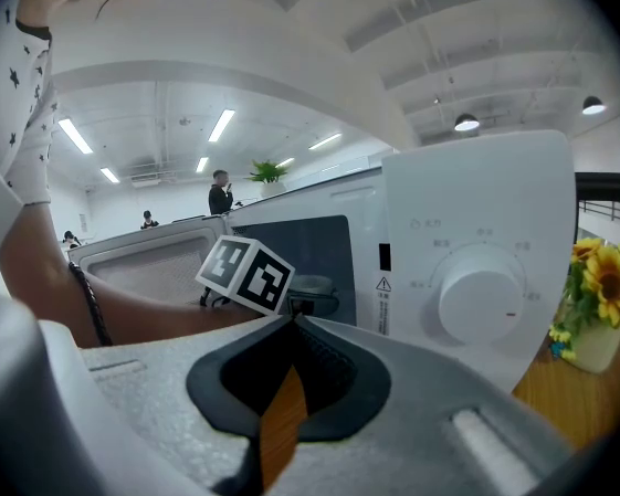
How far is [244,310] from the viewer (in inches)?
7.33

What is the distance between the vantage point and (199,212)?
4368 millimetres

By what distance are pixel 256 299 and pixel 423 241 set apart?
0.485 feet

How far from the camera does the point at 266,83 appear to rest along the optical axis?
3.392 feet

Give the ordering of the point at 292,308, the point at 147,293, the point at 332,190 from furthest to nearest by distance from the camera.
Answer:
the point at 147,293, the point at 292,308, the point at 332,190

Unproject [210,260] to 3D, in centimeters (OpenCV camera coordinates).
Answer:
(-11.0, 1.5, 16.8)

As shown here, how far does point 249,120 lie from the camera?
3084mm

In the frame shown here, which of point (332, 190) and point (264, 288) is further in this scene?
point (264, 288)

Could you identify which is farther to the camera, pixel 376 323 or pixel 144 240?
pixel 144 240

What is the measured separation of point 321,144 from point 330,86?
3.108 meters

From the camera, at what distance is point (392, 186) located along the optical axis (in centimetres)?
8.1

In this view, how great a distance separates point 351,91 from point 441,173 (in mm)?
2849

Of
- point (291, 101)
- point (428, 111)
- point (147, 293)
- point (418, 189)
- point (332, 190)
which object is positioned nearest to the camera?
point (418, 189)

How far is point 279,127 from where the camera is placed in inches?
143.92

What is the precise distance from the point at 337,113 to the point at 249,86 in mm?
1191

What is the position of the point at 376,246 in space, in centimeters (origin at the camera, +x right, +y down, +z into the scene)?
(5.3, -0.1, 13.1)

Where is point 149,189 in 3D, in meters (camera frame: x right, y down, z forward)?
(-4.682, -1.659, 3.498)

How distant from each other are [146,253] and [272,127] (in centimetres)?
458.3

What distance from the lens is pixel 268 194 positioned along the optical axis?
1.158 feet

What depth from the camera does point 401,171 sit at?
0.248ft

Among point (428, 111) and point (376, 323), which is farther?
point (428, 111)

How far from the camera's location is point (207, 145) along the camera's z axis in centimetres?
351.9

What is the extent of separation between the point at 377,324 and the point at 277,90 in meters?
1.866
